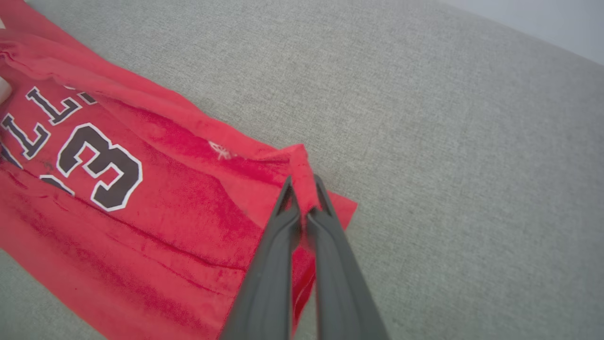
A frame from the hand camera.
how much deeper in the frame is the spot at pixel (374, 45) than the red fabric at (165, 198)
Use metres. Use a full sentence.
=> How much farther the spot at pixel (374, 45) is than the red fabric at (165, 198) from the camera: 0.056 meters.
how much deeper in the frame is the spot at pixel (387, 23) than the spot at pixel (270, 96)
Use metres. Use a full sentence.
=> How much farther the spot at pixel (387, 23) is than the spot at pixel (270, 96) from the camera: 0.042 meters.
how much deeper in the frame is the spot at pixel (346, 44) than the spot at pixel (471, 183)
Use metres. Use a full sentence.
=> How much farther the spot at pixel (346, 44) is than the spot at pixel (471, 183) from the camera: 0.048 meters.
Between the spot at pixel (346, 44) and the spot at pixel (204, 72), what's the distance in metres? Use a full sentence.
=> The estimated distance from the spot at pixel (204, 72) to the spot at pixel (346, 44) is 0.135 meters.
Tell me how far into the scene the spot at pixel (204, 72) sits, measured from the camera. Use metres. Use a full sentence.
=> The z-distance from the camera to the spot at pixel (204, 72) is 0.203 meters.
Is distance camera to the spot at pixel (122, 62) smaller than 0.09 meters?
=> No
